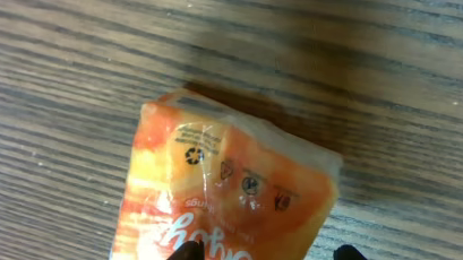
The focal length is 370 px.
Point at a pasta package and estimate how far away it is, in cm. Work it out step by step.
Pixel: (233, 183)
Edges: (123, 200), (313, 239)
Size in pixels = sqrt((313 - 123)^2 + (239 - 200)^2) = 194 px
True size: about 5.1 cm
Depth = focal length * true size / size in pixels = 370 * 5.1 / 194 = 9.7 cm
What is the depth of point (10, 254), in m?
0.144
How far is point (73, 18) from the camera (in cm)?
11.1
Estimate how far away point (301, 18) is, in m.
0.099
